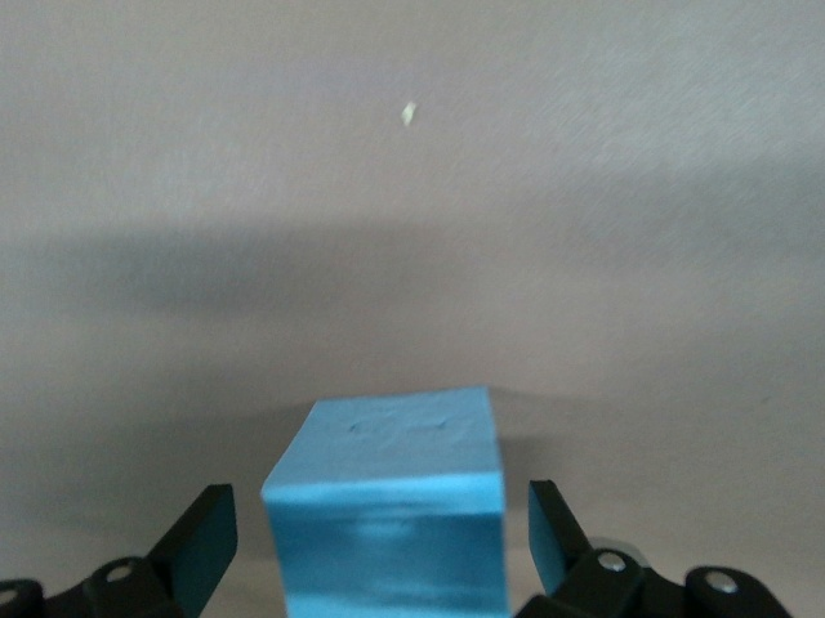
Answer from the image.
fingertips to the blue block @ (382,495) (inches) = 1.7
